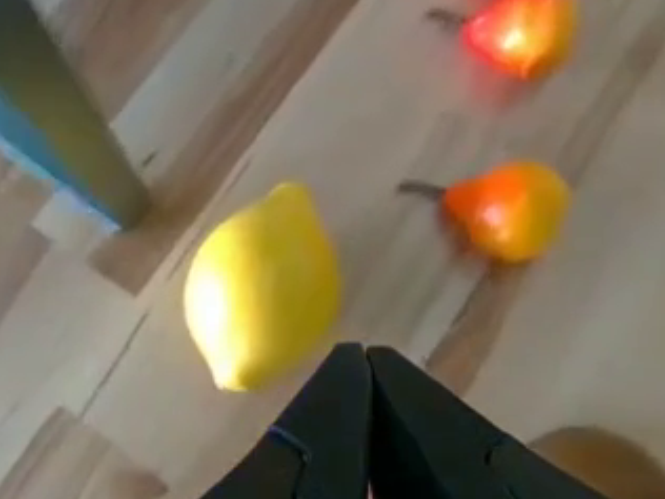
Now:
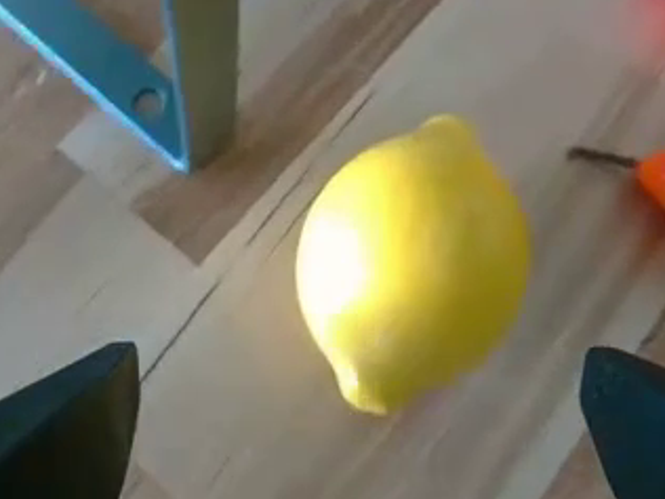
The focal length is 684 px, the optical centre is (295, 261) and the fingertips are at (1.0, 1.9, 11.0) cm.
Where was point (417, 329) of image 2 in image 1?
[258, 340]
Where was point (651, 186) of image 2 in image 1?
[453, 209]
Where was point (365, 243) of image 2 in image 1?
[220, 289]
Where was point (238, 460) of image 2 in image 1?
[171, 427]
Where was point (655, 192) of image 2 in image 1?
[456, 214]
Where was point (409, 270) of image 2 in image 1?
[246, 304]
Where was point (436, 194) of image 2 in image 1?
[265, 252]
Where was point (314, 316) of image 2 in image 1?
[197, 335]
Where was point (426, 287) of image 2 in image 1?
[259, 314]
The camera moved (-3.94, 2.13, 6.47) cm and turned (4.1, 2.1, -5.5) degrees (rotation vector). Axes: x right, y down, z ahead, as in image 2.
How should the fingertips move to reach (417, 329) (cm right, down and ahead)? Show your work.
In image 1: (258, 340)
Lens distortion: small
With the camera's turn undone = (258, 340) rotated by (-4.1, -2.1, 5.5) degrees = (222, 385)
Shift in x = 222 - 417 = -195 px
Pixels from centre = 222 - 295 = -73 px
Depth = (focal length × move right - pixels from centre × move ahead) / shift = (684 × (-3.94) - (-73) × 6.47) / (-195) = (-2694.96 - (-472.31)) / (-195) = -2222.65 / (-195) = 11.4 cm
Right of the camera = (x - centre x) × depth / focal length = (417 - 295) × 11.4 / 684 = 2.0 cm
Down from the camera = (y - centre y) × depth / focal length = (329 - 261) × 11.4 / 684 = 1.1 cm
Offset = (right, down, depth) - fingertips = (2.0, 1.1, 11.4) - (1.0, 1.9, 11.0) = (1.0, -0.8, 0.4) cm
Between the fingers? maybe
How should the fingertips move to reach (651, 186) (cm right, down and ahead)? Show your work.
In image 1: (453, 209)
Lens distortion: small
With the camera's turn undone = (453, 209) rotated by (-4.1, -2.1, 5.5) degrees = (428, 272)
Shift in x = 428 - 651 = -223 px
Pixels from centre = 428 - 295 = 133 px
Depth = (focal length × move right - pixels from centre × move ahead) / shift = (684 × (-3.94) - 133 × 6.47) / (-223) = (-2694.96 - 860.51) / (-223) = -3555.47 / (-223) = 15.9 cm
Right of the camera = (x - centre x) × depth / focal length = (651 - 295) × 15.9 / 684 = 8.3 cm
Down from the camera = (y - centre y) × depth / focal length = (186 - 261) × 15.9 / 684 = -1.7 cm
Offset = (right, down, depth) - fingertips = (8.3, -1.7, 15.9) - (1.0, 1.9, 11.0) = (7.3, -3.6, 4.9) cm
Between the fingers? no
